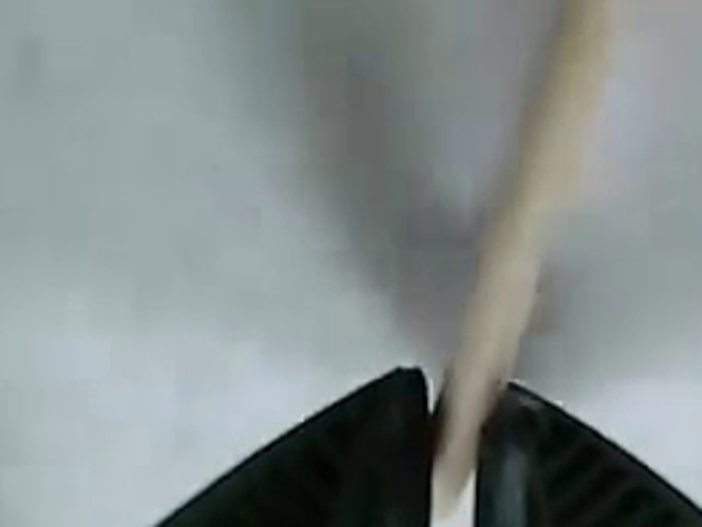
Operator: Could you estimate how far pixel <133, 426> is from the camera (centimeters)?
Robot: 15.4 centimeters
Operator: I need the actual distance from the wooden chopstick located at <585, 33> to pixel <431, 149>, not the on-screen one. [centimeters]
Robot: 2.0 centimeters
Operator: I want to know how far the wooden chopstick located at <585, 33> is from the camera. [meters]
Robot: 0.102 meters
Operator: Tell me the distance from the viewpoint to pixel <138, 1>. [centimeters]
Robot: 11.6 centimeters
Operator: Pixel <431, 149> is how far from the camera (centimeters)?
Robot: 11.4 centimeters
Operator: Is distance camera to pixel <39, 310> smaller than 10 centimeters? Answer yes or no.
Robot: no
